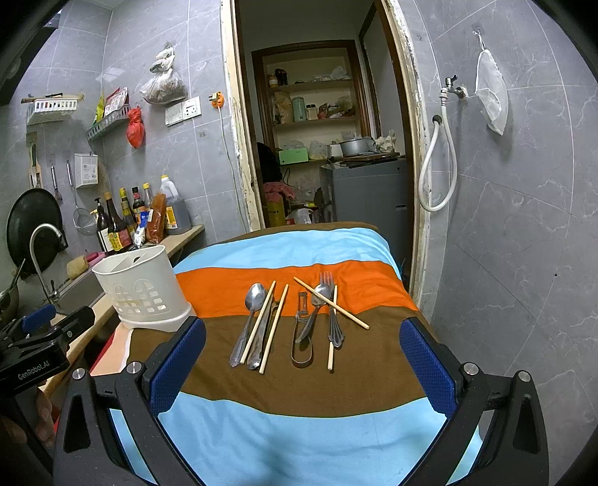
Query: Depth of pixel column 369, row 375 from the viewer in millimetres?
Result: ~210 mm
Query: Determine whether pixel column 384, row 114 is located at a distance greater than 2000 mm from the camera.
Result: No
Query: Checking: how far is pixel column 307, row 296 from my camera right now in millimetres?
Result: ~368 mm
